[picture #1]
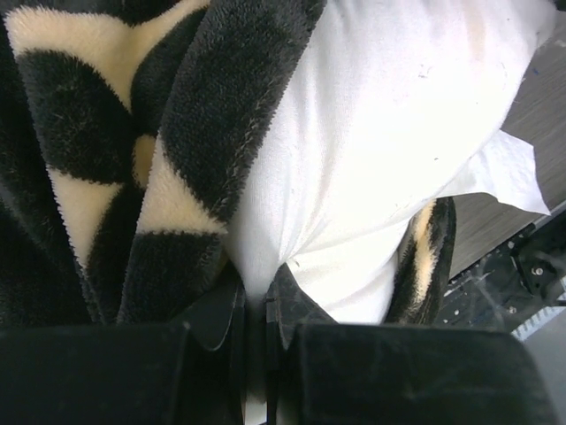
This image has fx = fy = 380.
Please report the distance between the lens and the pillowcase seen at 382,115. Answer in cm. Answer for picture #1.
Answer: Roughly 15.3 centimeters.
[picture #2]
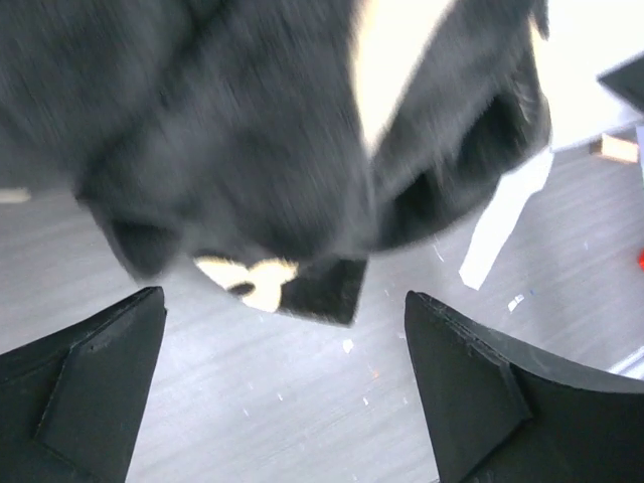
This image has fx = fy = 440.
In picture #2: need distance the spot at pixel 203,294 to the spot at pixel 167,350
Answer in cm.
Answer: Roughly 5.5 centimeters.
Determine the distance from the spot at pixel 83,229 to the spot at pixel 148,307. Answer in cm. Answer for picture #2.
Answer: Roughly 23.6 centimeters.
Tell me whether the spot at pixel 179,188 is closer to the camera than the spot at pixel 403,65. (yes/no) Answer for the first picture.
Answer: Yes.
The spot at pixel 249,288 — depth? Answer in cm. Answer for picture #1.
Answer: Roughly 10.3 centimeters.
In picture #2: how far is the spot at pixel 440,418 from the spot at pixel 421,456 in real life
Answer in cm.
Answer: Roughly 41.8 centimeters.
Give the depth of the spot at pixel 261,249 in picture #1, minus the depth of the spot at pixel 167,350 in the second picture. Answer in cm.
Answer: -23.9 centimeters.
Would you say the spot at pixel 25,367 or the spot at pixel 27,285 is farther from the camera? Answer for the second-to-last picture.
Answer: The spot at pixel 27,285.
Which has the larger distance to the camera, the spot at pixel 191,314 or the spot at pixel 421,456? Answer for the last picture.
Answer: The spot at pixel 421,456.
